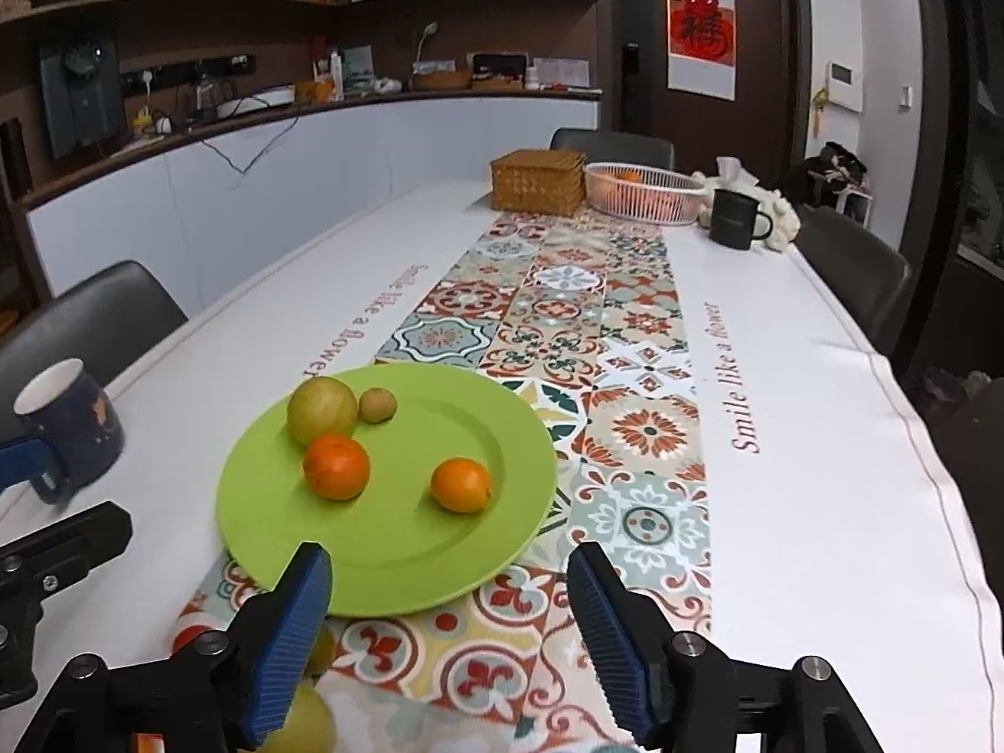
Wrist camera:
The breadth of the smaller orange located at column 461, row 485 is about 3.5 centimeters.
Between the plate and the green fruit located at column 299, row 748, the one more in the foreground is the green fruit.
